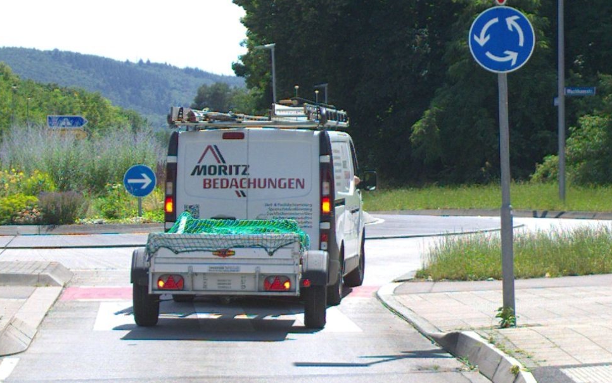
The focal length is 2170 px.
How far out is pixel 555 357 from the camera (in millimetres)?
15921

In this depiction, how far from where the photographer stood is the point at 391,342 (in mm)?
19383

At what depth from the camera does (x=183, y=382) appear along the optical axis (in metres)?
16.1

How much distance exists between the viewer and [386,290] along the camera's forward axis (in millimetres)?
26044

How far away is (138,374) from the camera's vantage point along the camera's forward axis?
1659 cm

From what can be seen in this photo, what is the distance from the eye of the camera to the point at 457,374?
16.7m

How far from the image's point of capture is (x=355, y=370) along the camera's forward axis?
16996 mm

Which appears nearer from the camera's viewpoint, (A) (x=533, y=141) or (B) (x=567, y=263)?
(B) (x=567, y=263)

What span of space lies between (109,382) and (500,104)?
207 feet

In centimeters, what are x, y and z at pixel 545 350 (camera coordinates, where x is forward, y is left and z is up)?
(1642, -181, -119)

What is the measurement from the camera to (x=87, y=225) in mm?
38187

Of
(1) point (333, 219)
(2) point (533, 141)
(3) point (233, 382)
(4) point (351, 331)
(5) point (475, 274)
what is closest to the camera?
(3) point (233, 382)

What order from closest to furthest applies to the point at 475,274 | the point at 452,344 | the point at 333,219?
the point at 452,344, the point at 333,219, the point at 475,274

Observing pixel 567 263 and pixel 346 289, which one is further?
pixel 567 263

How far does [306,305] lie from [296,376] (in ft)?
11.6

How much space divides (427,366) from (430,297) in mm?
7257

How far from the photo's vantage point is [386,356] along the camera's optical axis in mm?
18077

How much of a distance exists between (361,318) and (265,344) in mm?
3159

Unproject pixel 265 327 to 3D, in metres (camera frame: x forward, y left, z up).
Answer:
(20.65, 0.39, -1.28)

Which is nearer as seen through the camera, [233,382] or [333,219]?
[233,382]

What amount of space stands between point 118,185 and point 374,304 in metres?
19.7

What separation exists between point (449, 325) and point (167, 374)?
4872 millimetres

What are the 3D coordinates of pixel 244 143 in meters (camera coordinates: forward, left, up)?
(22.67, 0.64, 0.49)
